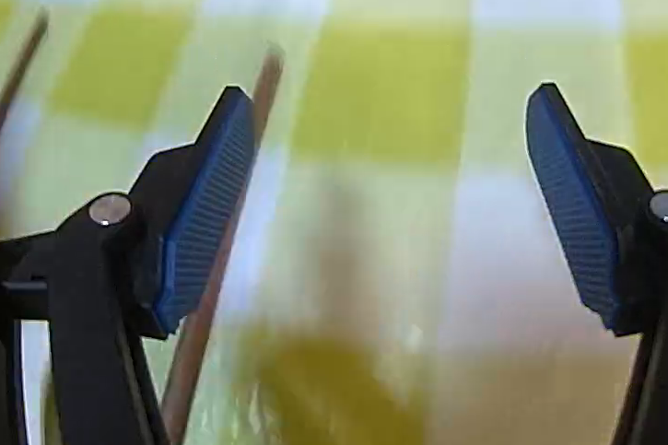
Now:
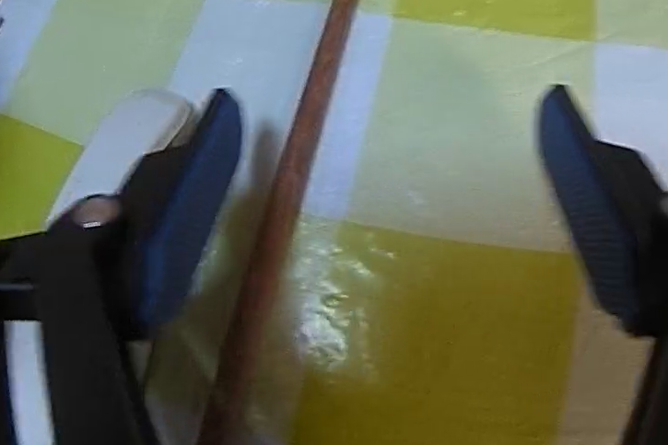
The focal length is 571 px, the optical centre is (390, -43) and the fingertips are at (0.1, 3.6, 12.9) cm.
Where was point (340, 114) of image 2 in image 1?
[247, 240]
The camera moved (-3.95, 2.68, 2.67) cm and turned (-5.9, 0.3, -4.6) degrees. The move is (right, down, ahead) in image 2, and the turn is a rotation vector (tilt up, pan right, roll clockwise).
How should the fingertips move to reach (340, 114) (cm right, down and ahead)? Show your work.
In image 1: (247, 240)
Lens distortion: too large to triangulate
Depth by eye ≈ 13.9 cm
Right of the camera = (x − centre x) × depth ÷ focal length = (340 − 390) × 13.9 ÷ 571 = -1.2 cm
Down from the camera = (y − centre y) × depth ÷ focal length = (114 − (-43)) × 13.9 ÷ 571 = 3.8 cm
From the fingertips = (right, down, depth) − fingertips = (-1.2, 3.8, 13.9) − (0.1, 3.6, 12.9) = (-1.3, 0.2, 1.0) cm
Between the fingers? maybe
